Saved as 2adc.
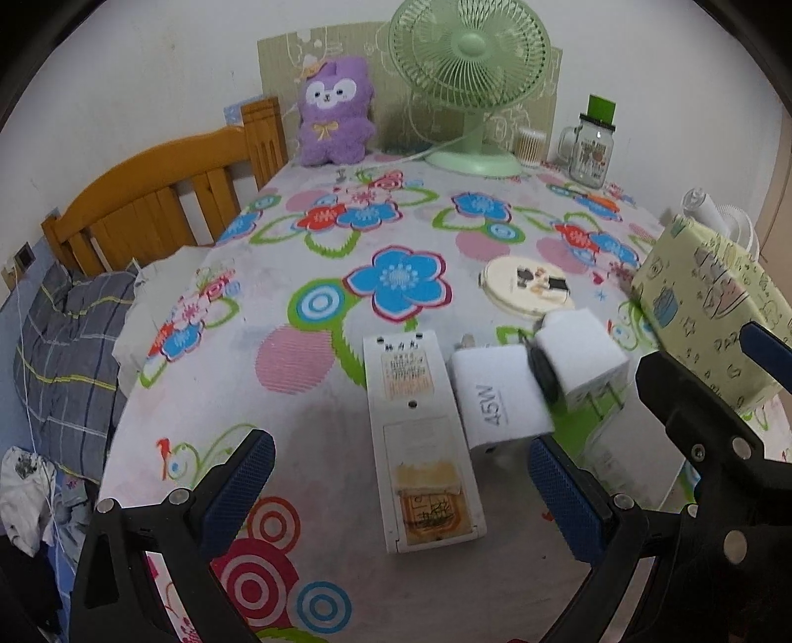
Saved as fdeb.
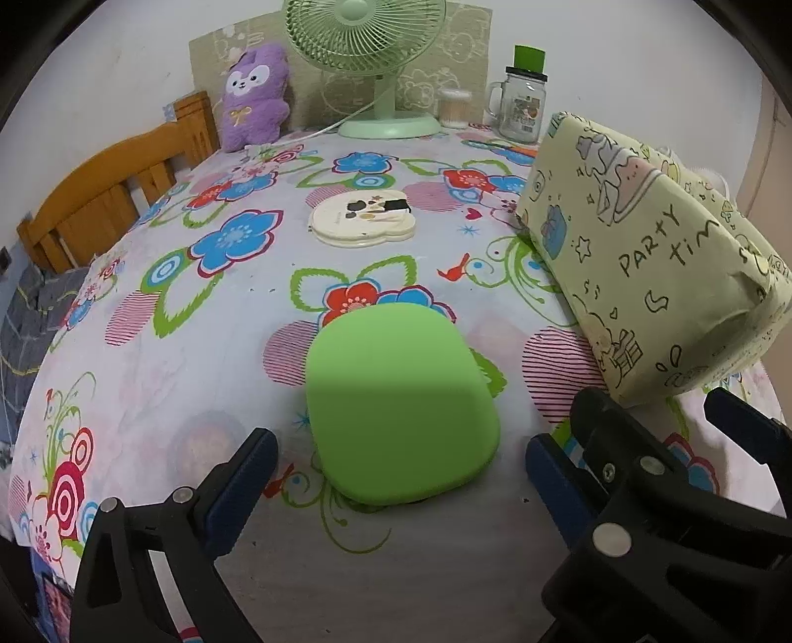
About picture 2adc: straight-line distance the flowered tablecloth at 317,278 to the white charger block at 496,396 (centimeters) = 17.5
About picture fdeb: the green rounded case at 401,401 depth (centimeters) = 11.9
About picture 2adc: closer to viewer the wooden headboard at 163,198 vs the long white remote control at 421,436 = long white remote control
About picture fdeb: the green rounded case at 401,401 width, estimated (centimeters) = 7.5
